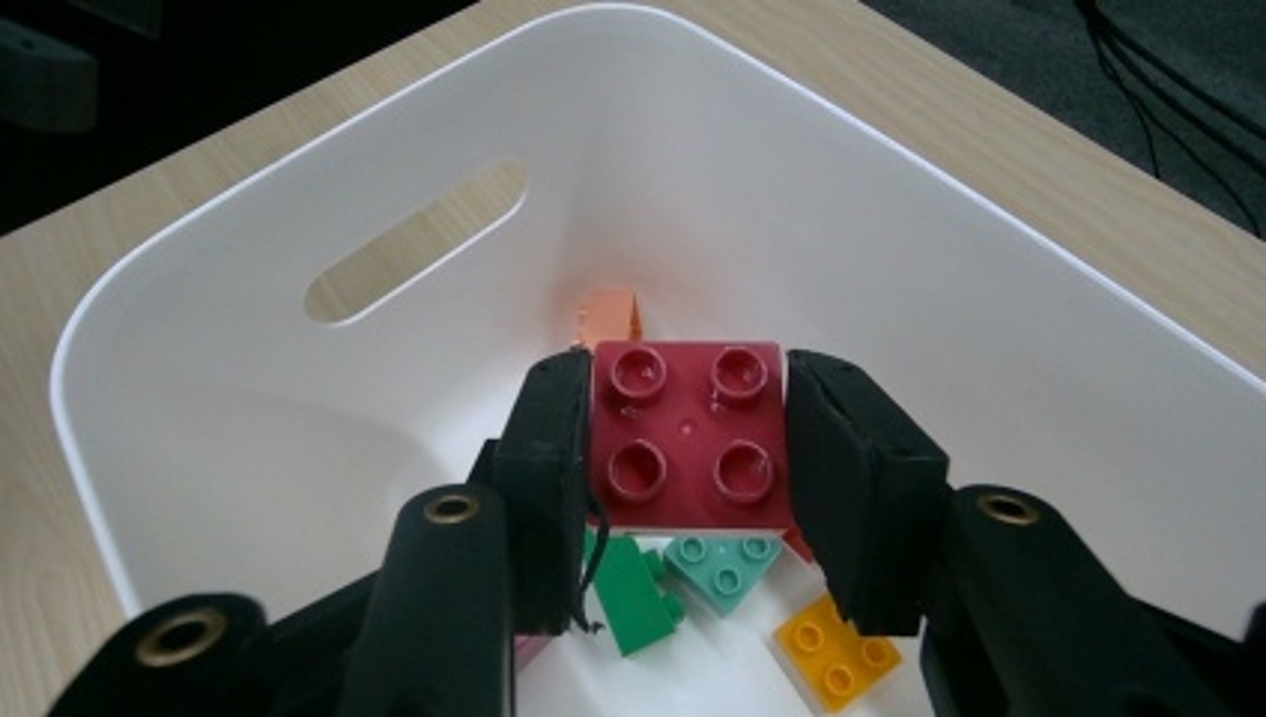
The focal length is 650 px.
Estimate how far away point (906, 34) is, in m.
0.40
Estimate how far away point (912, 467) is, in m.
0.07
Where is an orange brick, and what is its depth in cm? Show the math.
Pixel: (607, 318)
Opposite edges: (577, 318), (640, 318)
Apparent span = 640 - 577 = 63 px
Real span ≈ 2.6 cm
Distance from the camera = focal length * real span / apparent span = 650 * 2.6 / 63 = 26.8 cm
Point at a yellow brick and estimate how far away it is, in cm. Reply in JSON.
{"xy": [834, 652], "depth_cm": 22.4}
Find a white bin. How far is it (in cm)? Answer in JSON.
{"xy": [180, 389], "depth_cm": 16.8}
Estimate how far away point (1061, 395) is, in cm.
16.2
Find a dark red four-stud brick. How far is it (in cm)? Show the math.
Pixel: (688, 437)
Opposite edges: (692, 342), (692, 530)
Apparent span = 530 - 342 = 188 px
Real span ≈ 3.0 cm
Distance from the camera = focal length * real span / apparent span = 650 * 3.0 / 188 = 10.4 cm
